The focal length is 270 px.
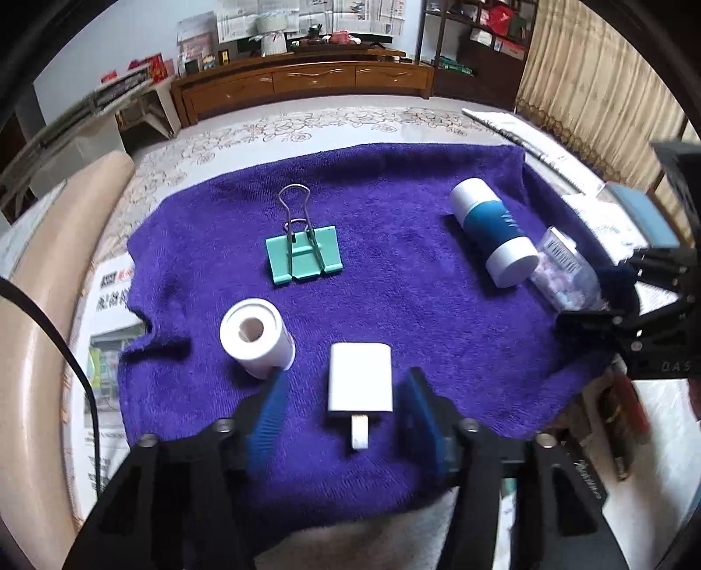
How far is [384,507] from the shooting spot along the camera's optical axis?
0.096 meters

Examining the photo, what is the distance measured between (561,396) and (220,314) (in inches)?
8.33

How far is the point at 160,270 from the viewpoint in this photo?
0.127 m

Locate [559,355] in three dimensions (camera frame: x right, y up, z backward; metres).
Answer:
(0.139, -0.033, -0.133)

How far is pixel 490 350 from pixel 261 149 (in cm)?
29.2

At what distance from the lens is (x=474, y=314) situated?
0.148 metres

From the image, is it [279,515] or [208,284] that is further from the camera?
[208,284]

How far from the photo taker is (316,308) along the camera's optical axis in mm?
148

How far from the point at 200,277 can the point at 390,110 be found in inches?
14.37

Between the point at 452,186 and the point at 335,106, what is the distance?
1594mm

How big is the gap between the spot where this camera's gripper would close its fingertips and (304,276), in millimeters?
61

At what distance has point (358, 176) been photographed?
19.6 cm

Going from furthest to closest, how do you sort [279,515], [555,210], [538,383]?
[555,210] > [538,383] > [279,515]

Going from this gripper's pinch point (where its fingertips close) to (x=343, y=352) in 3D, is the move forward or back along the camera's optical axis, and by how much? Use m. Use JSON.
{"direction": "back", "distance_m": 0.022}

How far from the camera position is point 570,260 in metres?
0.133

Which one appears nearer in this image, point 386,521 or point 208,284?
point 386,521

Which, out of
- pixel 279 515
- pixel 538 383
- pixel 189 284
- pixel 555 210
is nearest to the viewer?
pixel 279 515

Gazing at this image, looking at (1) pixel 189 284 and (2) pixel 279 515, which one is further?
(1) pixel 189 284

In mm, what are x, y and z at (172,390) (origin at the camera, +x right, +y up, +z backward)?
(-80, -39, -101)

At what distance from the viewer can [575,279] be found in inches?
5.16

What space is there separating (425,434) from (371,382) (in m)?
0.030

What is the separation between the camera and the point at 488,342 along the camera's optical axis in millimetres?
139

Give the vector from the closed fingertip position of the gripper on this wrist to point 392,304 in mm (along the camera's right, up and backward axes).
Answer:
(26, 35, -20)

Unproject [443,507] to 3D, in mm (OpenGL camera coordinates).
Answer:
(47, -99, -98)

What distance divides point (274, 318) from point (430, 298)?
9.0 centimetres

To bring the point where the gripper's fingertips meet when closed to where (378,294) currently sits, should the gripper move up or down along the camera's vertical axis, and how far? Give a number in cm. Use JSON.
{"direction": "up", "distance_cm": 4.1}

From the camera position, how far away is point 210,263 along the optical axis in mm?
160
